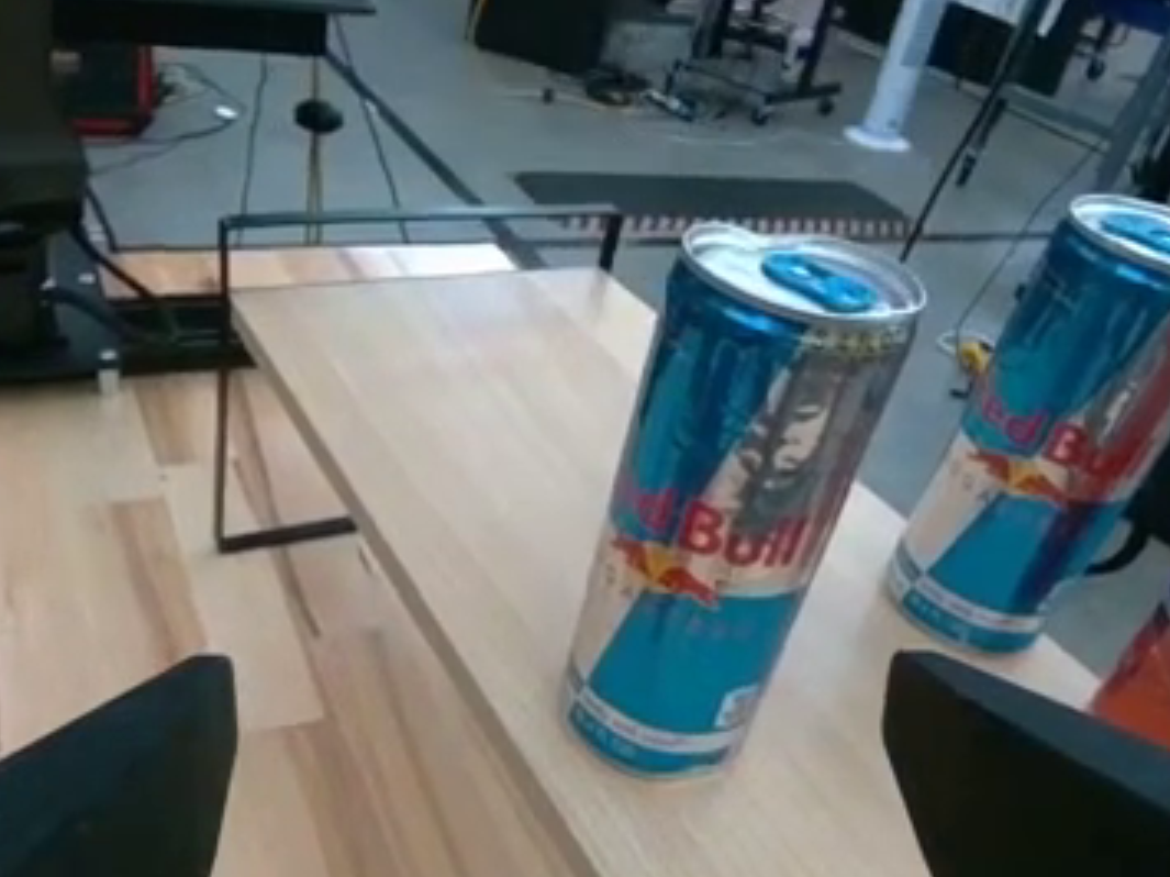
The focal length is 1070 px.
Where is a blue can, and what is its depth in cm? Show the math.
Position in the image: (1145, 288)
Endpoints: (986, 371), (1142, 469)
Apparent size = √((1142 − 986)² + (469 − 371)²) = 184 px
Real size ≈ 5.1 cm
Distance from the camera = focal length × real size ÷ apparent size = 1070 × 5.1 ÷ 184 = 29.7 cm
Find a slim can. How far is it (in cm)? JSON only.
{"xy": [786, 324], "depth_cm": 21.1}
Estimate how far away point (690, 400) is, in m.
0.23
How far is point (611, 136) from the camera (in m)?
3.90
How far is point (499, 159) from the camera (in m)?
3.52
